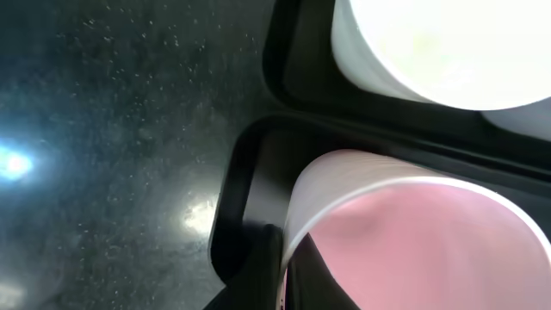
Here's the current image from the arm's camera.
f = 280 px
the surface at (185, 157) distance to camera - 6.5 inches
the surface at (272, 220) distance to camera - 6.8 inches
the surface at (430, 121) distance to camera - 6.4 inches
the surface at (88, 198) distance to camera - 6.7 inches
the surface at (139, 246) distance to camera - 6.8 inches
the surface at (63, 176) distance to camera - 6.7 inches
